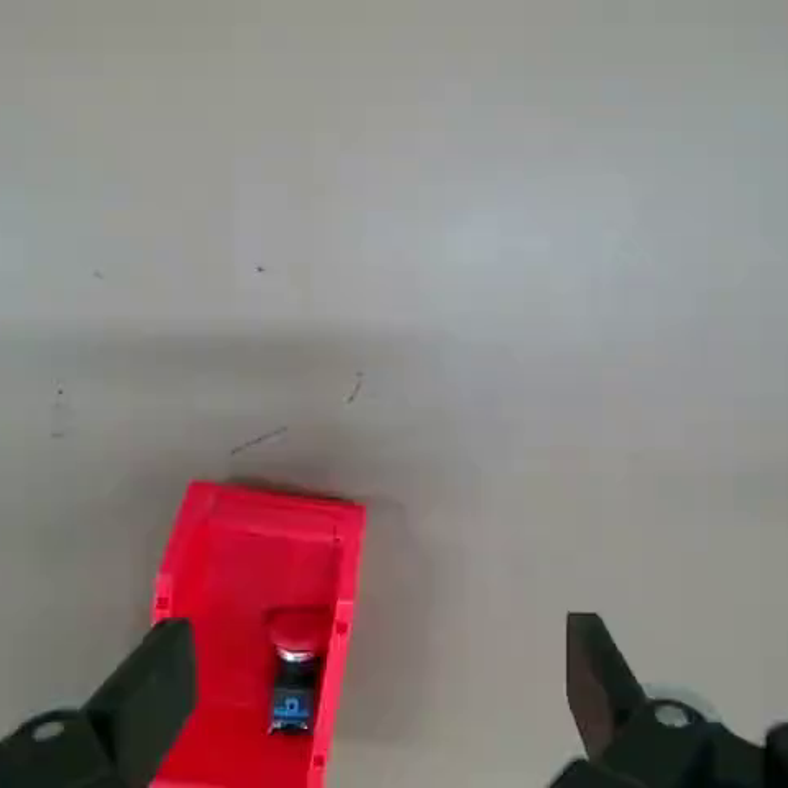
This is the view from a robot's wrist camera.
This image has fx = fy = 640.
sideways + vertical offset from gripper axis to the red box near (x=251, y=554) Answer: 10.7 cm left / 8.3 cm down
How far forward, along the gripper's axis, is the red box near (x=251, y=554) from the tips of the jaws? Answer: about 26.6 cm
